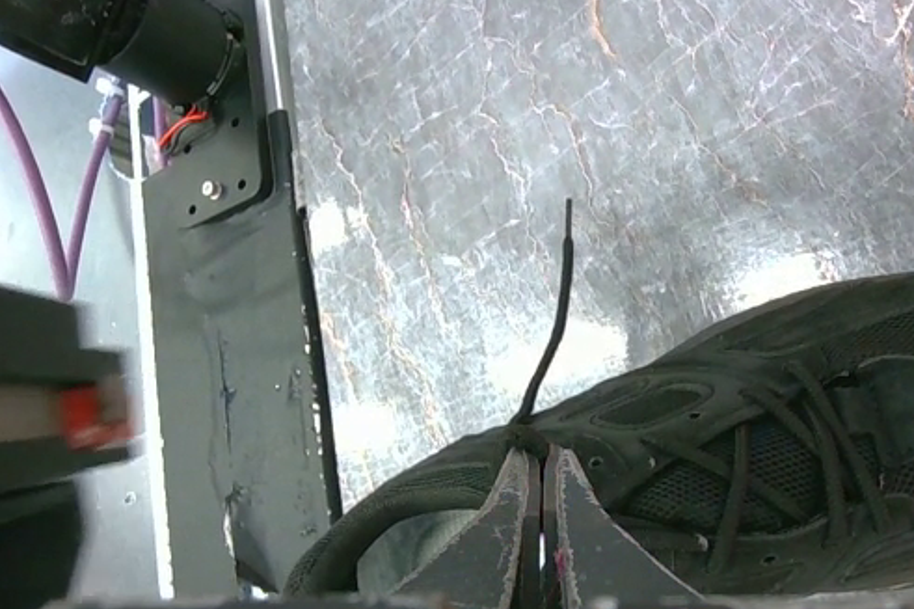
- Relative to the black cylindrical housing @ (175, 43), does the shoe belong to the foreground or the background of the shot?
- the foreground
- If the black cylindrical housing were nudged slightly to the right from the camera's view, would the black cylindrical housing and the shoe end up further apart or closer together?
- closer together
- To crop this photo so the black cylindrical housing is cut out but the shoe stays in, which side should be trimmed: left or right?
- left
